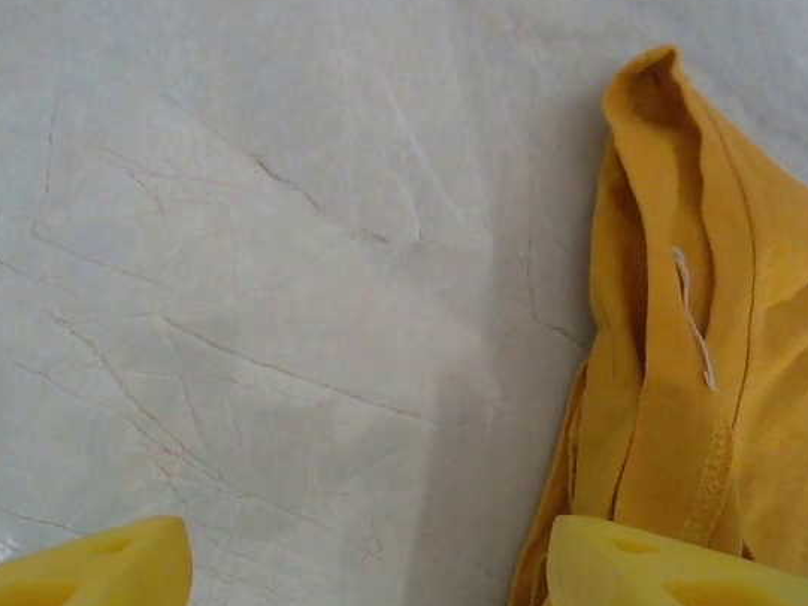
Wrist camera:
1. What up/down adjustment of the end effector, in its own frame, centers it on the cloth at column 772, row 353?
Move 2.2 cm down.
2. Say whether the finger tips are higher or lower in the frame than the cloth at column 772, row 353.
The finger tips are lower in the frame.
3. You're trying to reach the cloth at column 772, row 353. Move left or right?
From what I can see, right.
